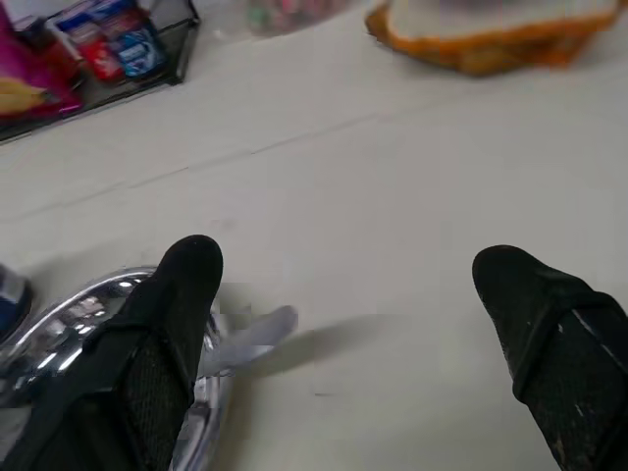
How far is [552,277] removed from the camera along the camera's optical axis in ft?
0.247

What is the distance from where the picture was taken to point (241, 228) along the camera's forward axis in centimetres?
25.4

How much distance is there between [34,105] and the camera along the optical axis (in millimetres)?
440

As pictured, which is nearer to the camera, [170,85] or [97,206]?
[97,206]

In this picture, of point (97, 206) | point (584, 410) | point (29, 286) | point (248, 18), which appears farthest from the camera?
point (248, 18)

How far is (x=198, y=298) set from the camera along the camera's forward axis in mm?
88

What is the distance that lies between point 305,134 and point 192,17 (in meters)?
0.331

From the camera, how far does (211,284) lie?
0.097 m

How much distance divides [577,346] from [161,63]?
47.9cm

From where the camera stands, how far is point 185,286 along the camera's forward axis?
0.267ft

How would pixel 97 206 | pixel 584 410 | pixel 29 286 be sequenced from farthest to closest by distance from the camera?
1. pixel 97 206
2. pixel 29 286
3. pixel 584 410

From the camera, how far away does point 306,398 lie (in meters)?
0.166

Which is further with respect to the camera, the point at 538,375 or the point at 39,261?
the point at 39,261

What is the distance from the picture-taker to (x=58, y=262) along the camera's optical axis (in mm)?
289

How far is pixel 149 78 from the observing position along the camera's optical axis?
0.440 m

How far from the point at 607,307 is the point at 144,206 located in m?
0.298

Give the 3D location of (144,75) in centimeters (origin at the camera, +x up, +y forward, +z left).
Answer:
(18.5, 43.9, 18.7)

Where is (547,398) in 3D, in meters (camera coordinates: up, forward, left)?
(-0.031, 0.073, -0.045)

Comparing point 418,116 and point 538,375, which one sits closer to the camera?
point 538,375

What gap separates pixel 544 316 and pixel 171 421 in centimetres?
7.1

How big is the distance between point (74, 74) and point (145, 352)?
0.573 meters

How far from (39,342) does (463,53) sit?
32.4 centimetres

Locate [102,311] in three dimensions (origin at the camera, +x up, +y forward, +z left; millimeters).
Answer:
(-42, 218, 117)
